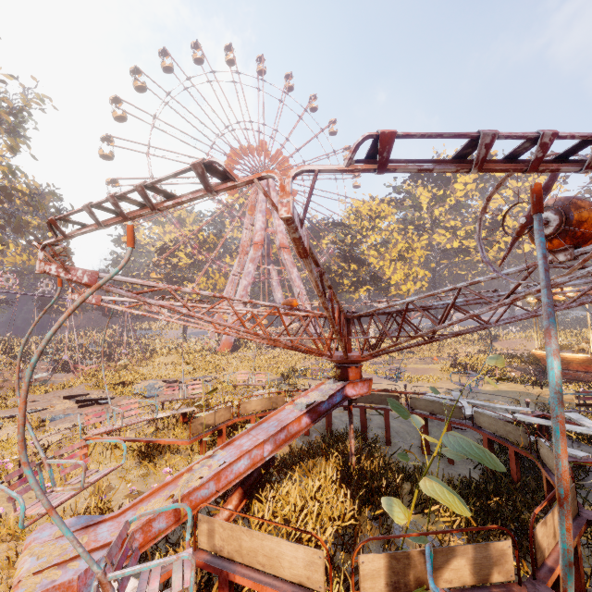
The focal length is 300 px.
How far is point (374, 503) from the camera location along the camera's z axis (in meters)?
5.20

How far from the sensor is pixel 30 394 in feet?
60.6

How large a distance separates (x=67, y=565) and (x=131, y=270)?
84970mm

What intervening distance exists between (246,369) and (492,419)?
18.3 meters

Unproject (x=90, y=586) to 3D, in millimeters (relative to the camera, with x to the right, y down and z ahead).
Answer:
(-2119, 2995, 3047)

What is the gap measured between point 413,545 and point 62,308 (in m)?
64.2

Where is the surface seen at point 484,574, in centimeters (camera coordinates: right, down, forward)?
(173, 256, 272)

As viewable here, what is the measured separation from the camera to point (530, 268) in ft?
8.95

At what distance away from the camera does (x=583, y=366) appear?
16469 mm

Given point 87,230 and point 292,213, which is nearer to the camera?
point 292,213

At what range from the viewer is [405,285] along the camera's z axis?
3656 cm

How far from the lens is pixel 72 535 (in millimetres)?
1798

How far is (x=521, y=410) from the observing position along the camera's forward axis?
26.6ft

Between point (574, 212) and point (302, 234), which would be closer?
point (302, 234)

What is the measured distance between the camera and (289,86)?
52.3 m

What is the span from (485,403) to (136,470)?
9.58 meters

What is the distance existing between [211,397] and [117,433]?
288 cm

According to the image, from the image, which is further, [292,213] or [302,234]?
[302,234]

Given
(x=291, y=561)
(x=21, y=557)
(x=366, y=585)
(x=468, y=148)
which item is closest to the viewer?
(x=468, y=148)

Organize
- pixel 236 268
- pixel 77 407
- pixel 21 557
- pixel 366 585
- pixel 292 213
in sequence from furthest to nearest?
pixel 236 268, pixel 77 407, pixel 21 557, pixel 366 585, pixel 292 213

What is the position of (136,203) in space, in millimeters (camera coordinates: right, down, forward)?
(-1168, -680, 2166)

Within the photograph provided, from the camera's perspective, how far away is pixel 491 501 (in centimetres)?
525

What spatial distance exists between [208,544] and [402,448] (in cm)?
740
